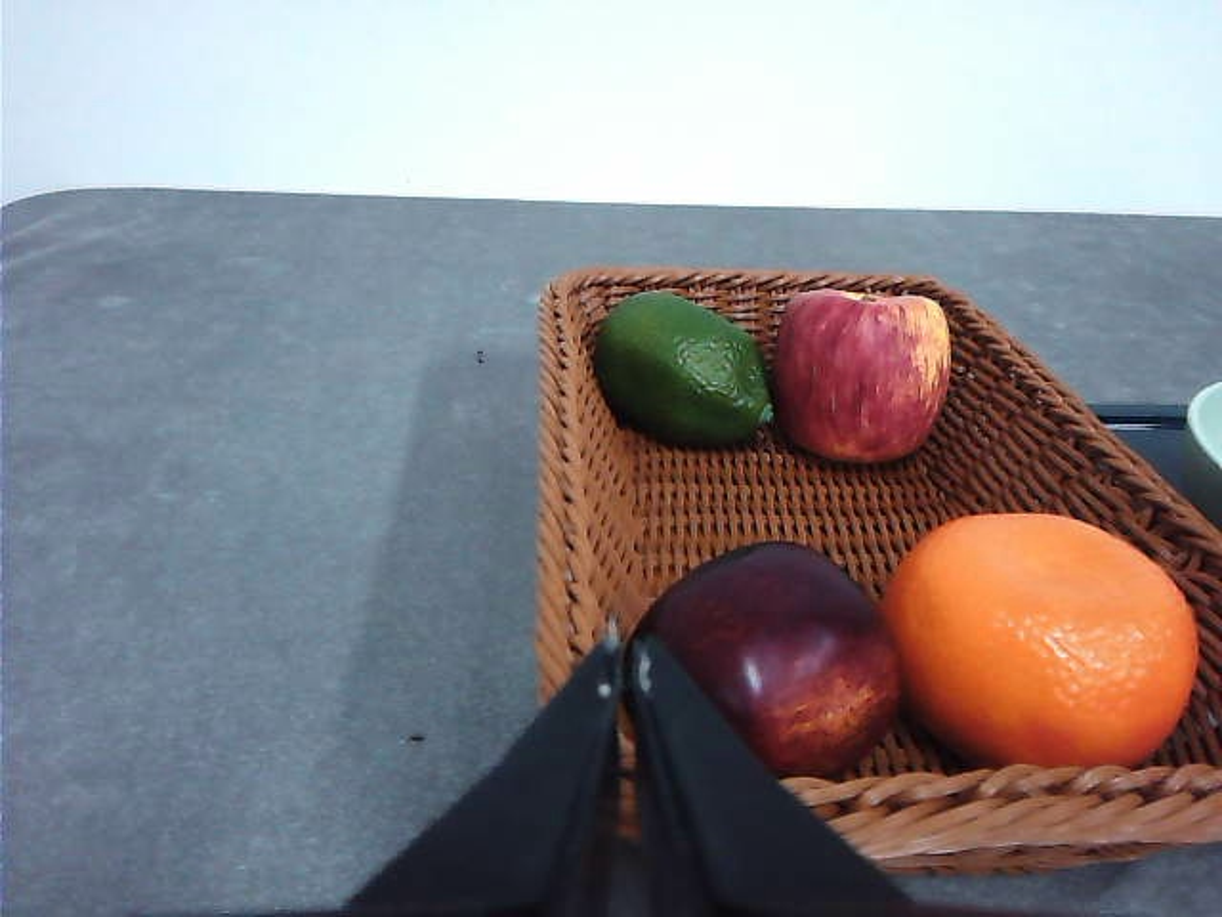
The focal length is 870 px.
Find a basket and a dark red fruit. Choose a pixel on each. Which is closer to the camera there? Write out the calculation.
Basket: pixel (569, 480), depth ≈ 25.4 cm
Dark red fruit: pixel (774, 652), depth ≈ 20.0 cm
Depths: 20.0 < 25.4
Closer: dark red fruit
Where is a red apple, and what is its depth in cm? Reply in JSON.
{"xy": [860, 373], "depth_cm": 33.3}
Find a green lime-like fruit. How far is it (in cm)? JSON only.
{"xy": [682, 369], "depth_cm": 35.0}
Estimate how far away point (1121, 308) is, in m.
0.57
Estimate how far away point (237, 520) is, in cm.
33.8
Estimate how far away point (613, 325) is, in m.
0.37
